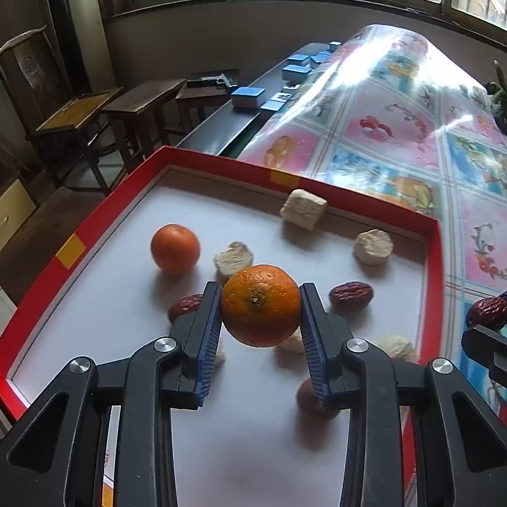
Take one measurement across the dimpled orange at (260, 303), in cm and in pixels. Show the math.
Physical size ~ 3.2 cm
Edge pixels: (259, 265), (263, 347)
Size in pixels = sqrt((263 - 259)**2 + (347 - 265)**2) = 82 px
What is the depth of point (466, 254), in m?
0.21
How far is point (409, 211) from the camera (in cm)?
20.4
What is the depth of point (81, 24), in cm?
110.2
